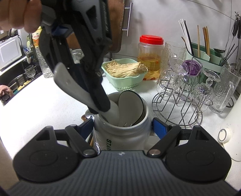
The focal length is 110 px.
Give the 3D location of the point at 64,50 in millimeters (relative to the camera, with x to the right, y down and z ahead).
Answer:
(-76, -56, 123)

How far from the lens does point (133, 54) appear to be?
0.504 m

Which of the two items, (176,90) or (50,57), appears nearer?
(50,57)

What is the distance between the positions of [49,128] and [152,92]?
34.0 cm

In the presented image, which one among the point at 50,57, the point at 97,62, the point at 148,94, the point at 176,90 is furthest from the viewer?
the point at 148,94

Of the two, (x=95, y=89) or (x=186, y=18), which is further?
(x=186, y=18)

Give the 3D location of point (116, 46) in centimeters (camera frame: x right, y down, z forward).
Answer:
(-2.5, -18.9, 42.4)

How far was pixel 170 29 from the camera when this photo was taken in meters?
0.370

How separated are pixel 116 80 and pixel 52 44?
22.3 centimetres

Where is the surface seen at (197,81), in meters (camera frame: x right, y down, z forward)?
(0.210, -0.033, 0.257)

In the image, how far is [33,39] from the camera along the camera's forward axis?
1.922 feet

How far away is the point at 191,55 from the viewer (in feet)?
0.990

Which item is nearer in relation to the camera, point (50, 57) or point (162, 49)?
point (50, 57)

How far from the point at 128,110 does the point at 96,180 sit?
0.105 meters

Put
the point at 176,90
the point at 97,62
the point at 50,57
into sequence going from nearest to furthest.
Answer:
the point at 97,62
the point at 50,57
the point at 176,90

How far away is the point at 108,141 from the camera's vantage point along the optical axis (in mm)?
109

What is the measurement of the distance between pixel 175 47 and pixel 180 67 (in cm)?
11.7

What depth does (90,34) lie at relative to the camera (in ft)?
0.282

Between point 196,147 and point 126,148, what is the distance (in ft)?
0.243

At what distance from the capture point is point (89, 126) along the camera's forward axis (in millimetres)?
112

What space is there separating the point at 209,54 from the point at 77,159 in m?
0.439

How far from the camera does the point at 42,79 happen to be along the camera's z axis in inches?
17.29

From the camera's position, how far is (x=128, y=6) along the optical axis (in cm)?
35.3
